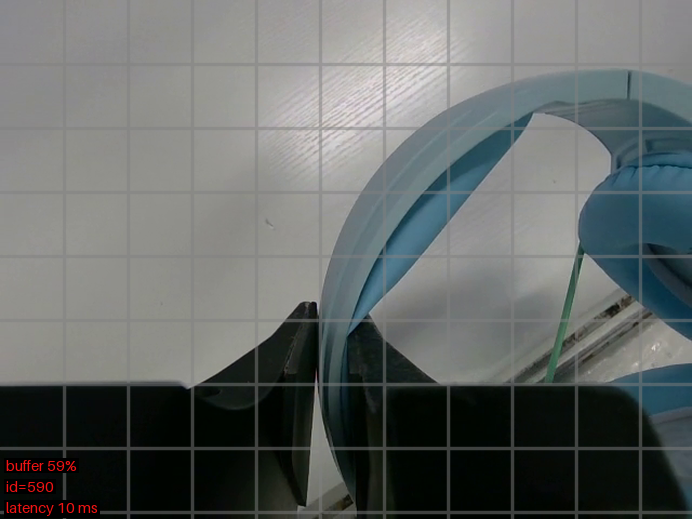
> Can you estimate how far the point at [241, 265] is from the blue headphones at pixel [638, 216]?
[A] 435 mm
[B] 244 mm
[B] 244 mm
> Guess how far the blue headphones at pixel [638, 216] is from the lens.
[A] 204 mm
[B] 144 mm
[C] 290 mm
[B] 144 mm
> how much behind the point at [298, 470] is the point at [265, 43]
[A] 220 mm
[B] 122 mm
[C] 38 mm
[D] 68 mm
[A] 220 mm
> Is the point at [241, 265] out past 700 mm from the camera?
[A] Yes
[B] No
[B] No
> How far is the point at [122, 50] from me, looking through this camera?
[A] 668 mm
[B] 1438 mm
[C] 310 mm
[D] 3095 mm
[C] 310 mm
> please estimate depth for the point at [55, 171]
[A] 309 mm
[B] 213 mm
[A] 309 mm
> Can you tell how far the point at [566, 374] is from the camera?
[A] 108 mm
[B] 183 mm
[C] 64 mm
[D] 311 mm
[D] 311 mm
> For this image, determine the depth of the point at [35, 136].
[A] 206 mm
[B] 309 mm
[B] 309 mm
